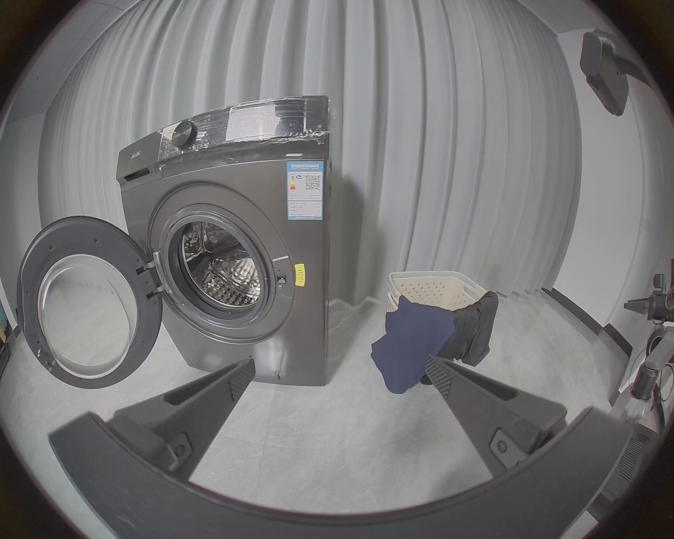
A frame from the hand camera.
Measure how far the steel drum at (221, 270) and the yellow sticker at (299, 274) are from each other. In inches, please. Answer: about 20.6 inches
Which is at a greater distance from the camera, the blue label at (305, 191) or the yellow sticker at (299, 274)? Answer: the yellow sticker
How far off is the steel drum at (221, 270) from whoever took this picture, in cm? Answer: about 70.8 centimetres
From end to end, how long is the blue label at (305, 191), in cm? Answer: about 11.0 centimetres
